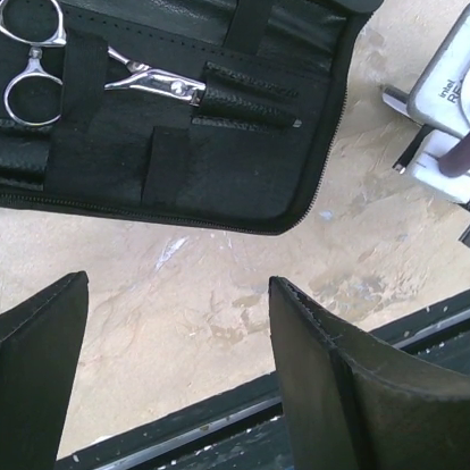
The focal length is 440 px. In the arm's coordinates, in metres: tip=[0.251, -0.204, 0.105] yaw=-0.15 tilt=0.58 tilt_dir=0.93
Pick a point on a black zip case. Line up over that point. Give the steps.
Black zip case: pixel (217, 194)
Spot straight below the gripper: (134, 206)
Offset right in the picture ~ 0.045 m
Offset up in the picture ~ 0.002 m
Picture right, in the arm's axes = (cos(yaw), sin(yaw)) = (cos(-0.15), sin(-0.15)) = (0.989, -0.149)
Picture up, in the arm's axes = (-sin(yaw), cos(yaw)) = (0.149, 0.989)
Move = offset right * picture right + offset up * picture up = 0.045 * (0.989, -0.149) + 0.002 * (0.149, 0.989) = (0.045, -0.005) m
New position = tip + move = (0.251, -0.204) + (0.045, -0.005) = (0.296, -0.209) m
Length of the move = sqrt(0.045**2 + (-0.005)**2) = 0.045 m
Lined up already (within 0.02 m)? 0.045 >= 0.02, so no
